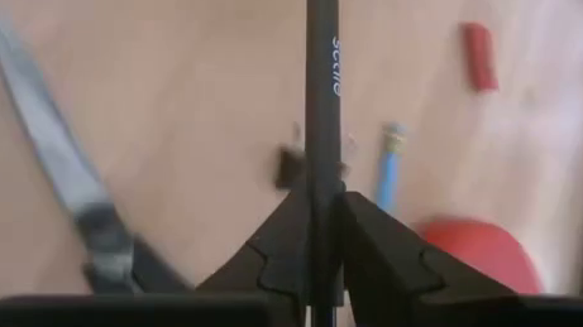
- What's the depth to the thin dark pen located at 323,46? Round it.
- 0.12 m
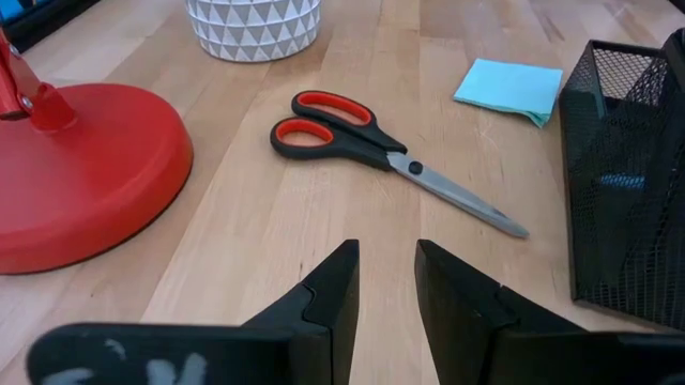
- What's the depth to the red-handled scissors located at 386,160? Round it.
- 0.24 m
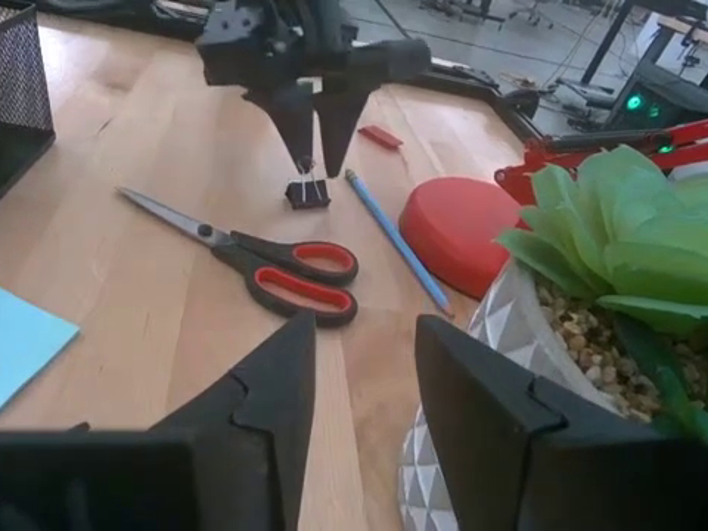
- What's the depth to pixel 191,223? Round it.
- 0.32 m
